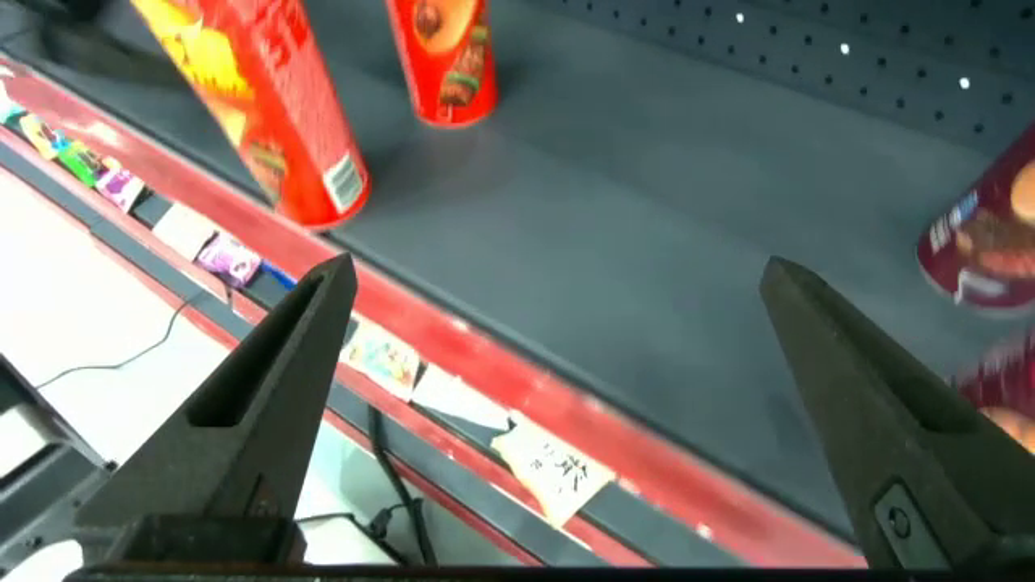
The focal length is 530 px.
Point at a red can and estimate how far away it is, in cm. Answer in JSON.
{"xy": [440, 26], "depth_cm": 31.3}
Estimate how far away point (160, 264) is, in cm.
136.2
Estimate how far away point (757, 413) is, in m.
0.268
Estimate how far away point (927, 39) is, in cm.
33.5
